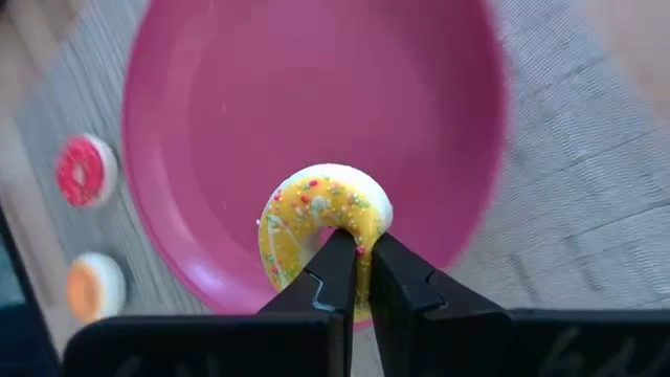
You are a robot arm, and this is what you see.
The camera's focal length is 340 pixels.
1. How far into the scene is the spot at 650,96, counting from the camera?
12.0 cm
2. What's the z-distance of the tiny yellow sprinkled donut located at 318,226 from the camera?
10.0 cm
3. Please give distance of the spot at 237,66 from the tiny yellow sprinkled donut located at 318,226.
12.6 cm
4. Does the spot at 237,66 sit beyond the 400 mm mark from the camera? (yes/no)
no
